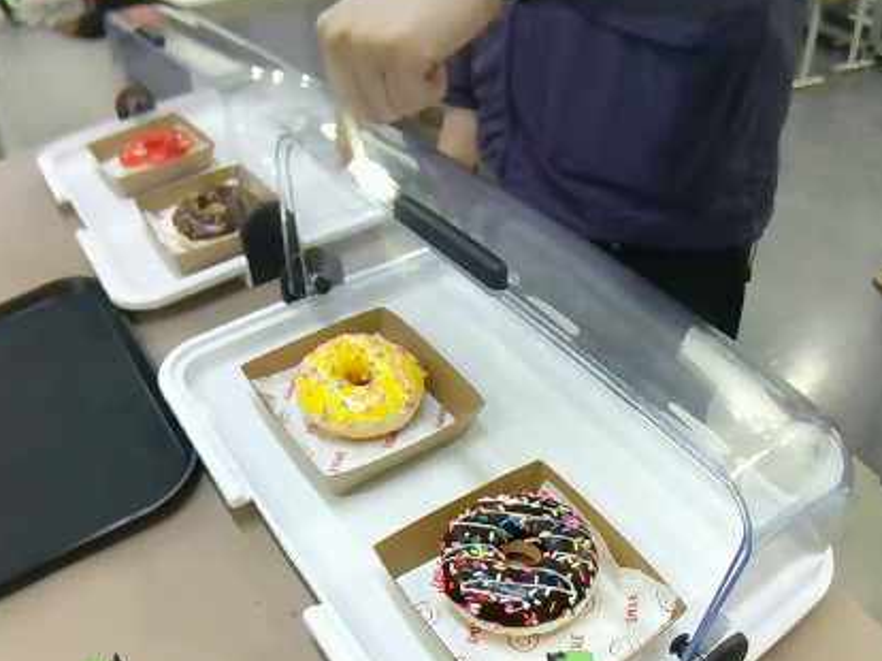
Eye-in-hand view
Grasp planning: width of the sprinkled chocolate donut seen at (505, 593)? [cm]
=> Best guess: 9.1cm.
